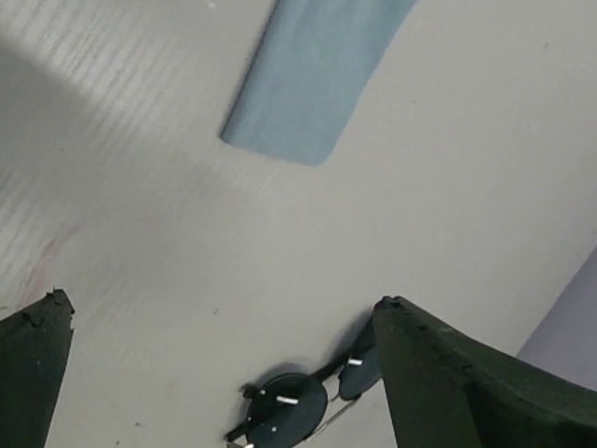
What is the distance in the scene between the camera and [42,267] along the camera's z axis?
17.7 centimetres

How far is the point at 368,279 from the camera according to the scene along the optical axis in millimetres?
347

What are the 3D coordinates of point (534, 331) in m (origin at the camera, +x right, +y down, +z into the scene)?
(0.330, 0.151, 0.792)

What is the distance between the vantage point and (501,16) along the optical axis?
0.307 meters

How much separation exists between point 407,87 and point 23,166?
18.8 cm

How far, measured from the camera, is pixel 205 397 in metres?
0.283

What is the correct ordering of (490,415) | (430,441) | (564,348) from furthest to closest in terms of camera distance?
(564,348)
(430,441)
(490,415)

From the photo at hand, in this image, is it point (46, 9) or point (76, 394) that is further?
point (76, 394)

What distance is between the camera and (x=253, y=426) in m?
0.310

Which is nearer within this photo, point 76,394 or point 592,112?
point 76,394

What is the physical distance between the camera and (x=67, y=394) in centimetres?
21.2

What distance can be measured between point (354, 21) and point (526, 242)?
37.8 centimetres

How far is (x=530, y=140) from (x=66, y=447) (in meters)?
0.370

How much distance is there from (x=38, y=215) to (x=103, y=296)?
0.154 ft

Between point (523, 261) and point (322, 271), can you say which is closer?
point (322, 271)

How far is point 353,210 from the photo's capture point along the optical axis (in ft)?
0.972

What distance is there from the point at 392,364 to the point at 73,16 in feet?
0.415

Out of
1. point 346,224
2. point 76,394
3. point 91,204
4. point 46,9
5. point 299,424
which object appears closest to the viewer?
point 46,9

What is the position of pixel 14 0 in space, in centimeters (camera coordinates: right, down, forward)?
(-7.3, -5.8, 13.5)

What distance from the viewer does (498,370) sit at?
94mm

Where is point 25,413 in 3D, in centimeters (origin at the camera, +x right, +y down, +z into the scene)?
(-5.9, 4.1, 11.3)

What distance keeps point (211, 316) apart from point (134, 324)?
0.042 metres

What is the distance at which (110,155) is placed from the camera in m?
0.176
